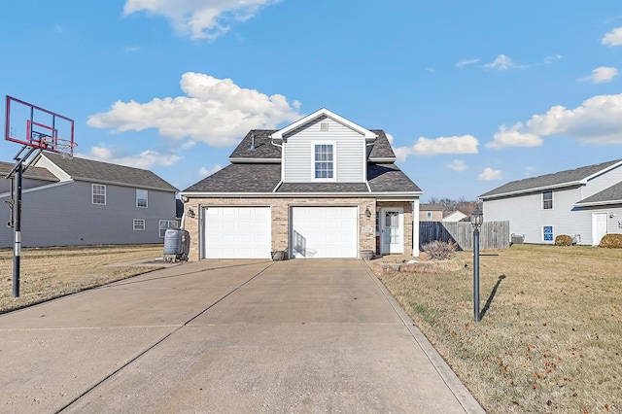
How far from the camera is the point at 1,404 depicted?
3609 mm

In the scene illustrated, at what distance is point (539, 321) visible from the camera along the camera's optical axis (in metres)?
6.12

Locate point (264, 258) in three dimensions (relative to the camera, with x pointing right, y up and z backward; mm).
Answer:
(-1916, -2158, -15602)

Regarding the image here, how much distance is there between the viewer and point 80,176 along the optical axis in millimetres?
28156

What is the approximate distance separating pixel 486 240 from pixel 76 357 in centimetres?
2258

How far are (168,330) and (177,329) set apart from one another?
13 cm

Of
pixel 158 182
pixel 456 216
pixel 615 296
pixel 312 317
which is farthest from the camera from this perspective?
pixel 456 216

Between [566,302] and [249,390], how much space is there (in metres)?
6.62

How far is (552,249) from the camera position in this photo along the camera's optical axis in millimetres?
21094

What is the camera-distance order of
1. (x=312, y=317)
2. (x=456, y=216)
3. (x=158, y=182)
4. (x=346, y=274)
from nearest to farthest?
(x=312, y=317)
(x=346, y=274)
(x=158, y=182)
(x=456, y=216)

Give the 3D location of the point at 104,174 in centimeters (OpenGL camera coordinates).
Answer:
(-1693, 267, -3081)

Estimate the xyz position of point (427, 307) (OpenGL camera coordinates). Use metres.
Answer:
(2.18, -1.89, -7.05)

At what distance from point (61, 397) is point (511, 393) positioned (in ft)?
14.5

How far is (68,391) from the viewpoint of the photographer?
3859 millimetres

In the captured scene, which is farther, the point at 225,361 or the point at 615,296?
the point at 615,296

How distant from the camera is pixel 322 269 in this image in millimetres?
12602

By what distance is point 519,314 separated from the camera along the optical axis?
6.53 meters

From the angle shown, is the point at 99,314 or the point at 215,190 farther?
the point at 215,190

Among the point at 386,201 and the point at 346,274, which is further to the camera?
the point at 386,201

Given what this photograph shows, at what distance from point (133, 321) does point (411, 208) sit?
1316 centimetres

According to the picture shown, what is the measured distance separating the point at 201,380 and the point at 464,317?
441cm

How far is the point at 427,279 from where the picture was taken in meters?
10.1

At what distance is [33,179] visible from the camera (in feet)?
86.4
